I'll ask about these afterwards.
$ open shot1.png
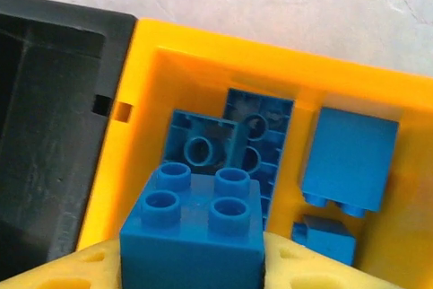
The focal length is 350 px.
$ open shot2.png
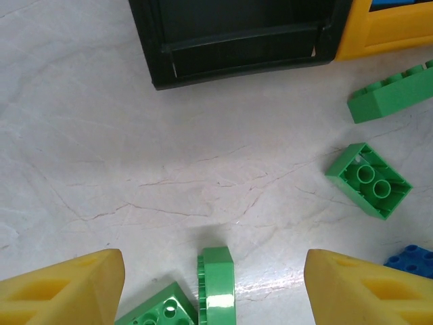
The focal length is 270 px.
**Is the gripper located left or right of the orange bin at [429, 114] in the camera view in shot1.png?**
left

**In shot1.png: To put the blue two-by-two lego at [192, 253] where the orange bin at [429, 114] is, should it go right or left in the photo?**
right

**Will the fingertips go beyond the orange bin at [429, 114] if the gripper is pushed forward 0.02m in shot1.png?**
no

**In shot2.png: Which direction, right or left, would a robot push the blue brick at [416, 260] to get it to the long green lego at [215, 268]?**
left

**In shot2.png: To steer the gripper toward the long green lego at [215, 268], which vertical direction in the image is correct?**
down

